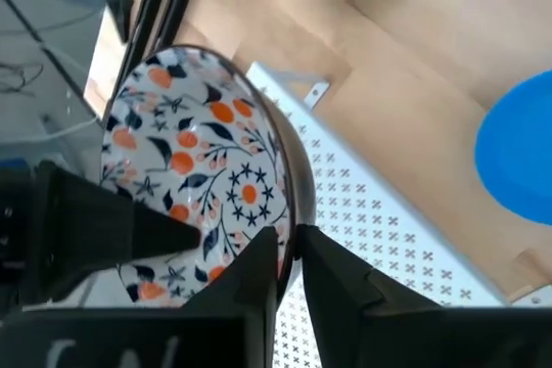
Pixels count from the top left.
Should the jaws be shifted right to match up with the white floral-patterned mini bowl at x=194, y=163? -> No.
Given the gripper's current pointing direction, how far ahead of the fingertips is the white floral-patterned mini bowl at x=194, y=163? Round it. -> About 7 centimetres along the axis.
